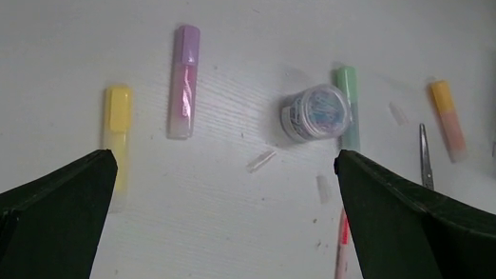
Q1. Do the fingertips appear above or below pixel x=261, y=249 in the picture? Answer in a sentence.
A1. The fingertips appear above pixel x=261, y=249 in the picture.

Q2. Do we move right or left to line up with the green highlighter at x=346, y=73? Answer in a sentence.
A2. The lateral correction needed for the green highlighter at x=346, y=73 is to the right.

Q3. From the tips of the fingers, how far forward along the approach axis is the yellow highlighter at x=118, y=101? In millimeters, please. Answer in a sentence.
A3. Measured along the approach axis, the fingertips are short of the yellow highlighter at x=118, y=101 by 150 mm.

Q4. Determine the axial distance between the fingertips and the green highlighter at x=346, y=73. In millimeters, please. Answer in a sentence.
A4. Counting only the direction the gripper points, the green highlighter at x=346, y=73 is ahead of the jaw tips by 245 mm.

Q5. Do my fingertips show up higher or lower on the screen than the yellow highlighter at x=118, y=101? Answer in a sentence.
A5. The fingertips are lower in the image.

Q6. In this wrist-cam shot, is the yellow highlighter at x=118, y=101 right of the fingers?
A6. no

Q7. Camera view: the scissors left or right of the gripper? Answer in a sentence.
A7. For alignment with the scissors, the direction of travel is right.

